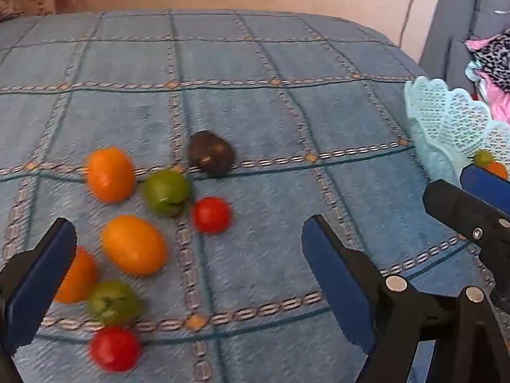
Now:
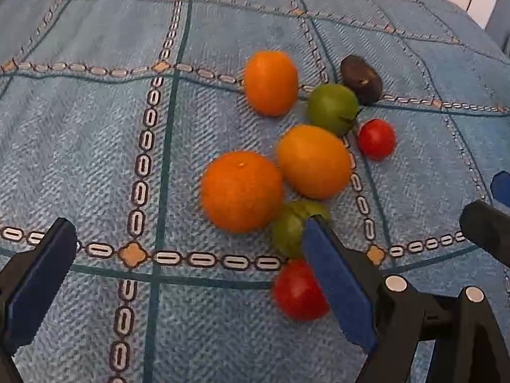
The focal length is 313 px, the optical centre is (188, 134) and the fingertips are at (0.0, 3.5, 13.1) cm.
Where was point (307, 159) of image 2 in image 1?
[122, 246]
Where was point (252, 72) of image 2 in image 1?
[91, 169]
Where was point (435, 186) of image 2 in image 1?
[284, 251]
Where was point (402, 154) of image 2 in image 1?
[248, 224]
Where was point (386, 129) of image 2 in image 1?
[219, 205]
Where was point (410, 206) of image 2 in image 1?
[245, 276]
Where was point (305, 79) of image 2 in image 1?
[156, 160]
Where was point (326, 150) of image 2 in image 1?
[134, 239]
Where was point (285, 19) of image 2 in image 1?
[157, 95]
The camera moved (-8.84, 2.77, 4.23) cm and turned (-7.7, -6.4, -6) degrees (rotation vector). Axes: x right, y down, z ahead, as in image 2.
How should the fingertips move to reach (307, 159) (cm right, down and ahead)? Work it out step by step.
Same point in image 1: (122, 246)
Lens distortion: too large to triangulate
Depth by eye ~ 14.9 cm
Right of the camera ~ 6.0 cm
Down from the camera ~ 1.3 cm
From the fingertips = (right, down, depth) - fingertips = (6.0, 1.3, 14.9) - (0.0, 3.5, 13.1) = (6.0, -2.2, 1.8) cm
Between the fingers? no
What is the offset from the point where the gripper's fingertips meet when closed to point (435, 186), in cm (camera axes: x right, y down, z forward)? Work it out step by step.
Same point in image 1: (284, 251)
Lens distortion: too large to triangulate
Depth by eye ~ 16.6 cm
Right of the camera ~ 17.2 cm
Down from the camera ~ 3.7 cm
From the fingertips = (right, down, depth) - fingertips = (17.2, 3.7, 16.6) - (0.0, 3.5, 13.1) = (17.2, 0.2, 3.5) cm
Between the fingers? no
